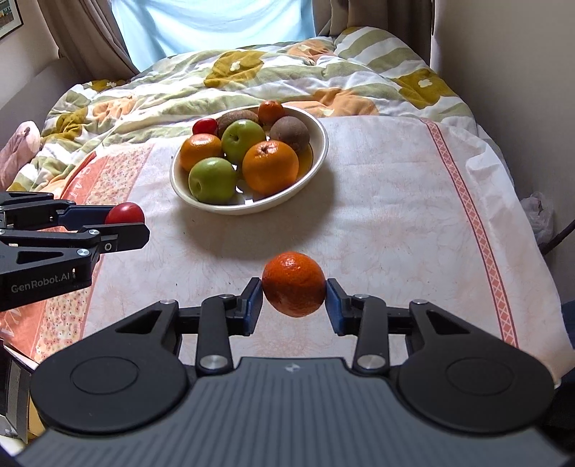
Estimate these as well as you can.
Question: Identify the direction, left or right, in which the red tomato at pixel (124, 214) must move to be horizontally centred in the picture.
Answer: right

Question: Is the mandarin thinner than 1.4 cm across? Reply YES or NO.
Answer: NO

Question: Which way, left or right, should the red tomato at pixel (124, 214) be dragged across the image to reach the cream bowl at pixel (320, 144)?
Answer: right

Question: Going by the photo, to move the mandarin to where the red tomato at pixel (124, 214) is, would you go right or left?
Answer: left

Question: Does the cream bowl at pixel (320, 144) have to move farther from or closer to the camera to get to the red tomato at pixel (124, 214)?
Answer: closer

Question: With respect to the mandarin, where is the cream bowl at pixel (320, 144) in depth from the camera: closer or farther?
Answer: farther

